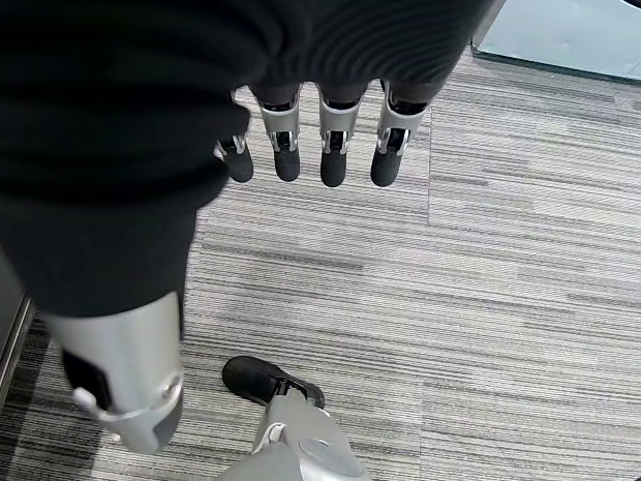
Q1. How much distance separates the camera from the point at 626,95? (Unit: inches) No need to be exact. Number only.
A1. 32

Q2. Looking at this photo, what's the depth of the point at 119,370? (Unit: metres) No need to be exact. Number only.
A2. 0.07

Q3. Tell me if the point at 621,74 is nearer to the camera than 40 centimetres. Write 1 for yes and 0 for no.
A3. 0

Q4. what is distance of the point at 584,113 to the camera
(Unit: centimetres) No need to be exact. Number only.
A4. 79

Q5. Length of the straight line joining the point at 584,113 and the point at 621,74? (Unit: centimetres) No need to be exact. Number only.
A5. 13

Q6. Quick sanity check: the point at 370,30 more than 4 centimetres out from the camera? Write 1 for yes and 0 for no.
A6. 1

